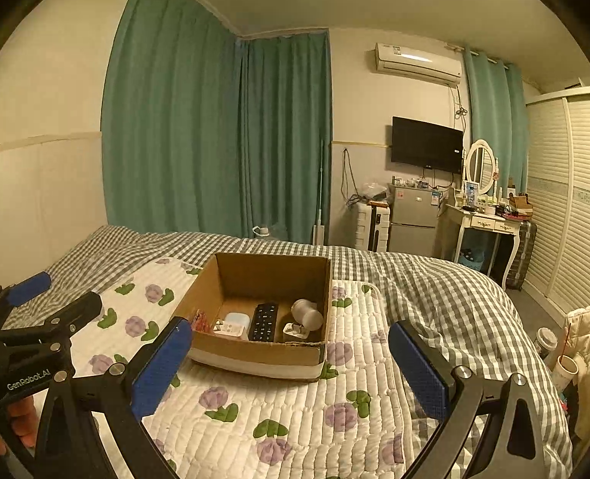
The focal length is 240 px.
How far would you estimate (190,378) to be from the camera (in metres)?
0.300

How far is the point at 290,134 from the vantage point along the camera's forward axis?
2.193 m

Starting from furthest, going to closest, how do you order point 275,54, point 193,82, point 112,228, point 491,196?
1. point 275,54
2. point 491,196
3. point 193,82
4. point 112,228

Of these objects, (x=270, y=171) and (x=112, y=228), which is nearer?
(x=112, y=228)

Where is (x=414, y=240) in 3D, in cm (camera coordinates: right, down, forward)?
(100.4, 0.2, 180.2)

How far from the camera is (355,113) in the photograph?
1979mm

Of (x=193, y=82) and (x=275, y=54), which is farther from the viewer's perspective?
(x=275, y=54)

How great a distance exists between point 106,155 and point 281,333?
3.685 ft

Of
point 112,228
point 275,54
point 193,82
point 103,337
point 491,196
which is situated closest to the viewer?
point 103,337

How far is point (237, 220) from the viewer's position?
2401 mm

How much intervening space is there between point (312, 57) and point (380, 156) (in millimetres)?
1261

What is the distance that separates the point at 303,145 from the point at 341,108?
0.533m

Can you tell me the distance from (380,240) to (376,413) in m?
1.732

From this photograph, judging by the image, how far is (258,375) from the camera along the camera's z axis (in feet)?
1.030

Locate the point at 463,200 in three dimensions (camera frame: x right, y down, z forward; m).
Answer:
(1.482, -0.362, 1.682)

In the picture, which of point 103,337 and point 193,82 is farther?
point 193,82

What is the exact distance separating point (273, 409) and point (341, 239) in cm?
216.0

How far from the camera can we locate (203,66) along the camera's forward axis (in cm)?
142.3

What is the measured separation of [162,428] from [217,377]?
0.130 metres

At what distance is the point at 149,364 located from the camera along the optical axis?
6.3cm

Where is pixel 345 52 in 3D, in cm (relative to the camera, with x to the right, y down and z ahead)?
(51.8, -190.9, 180.7)

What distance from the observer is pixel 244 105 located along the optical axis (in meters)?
2.147

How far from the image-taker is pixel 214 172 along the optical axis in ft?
6.165
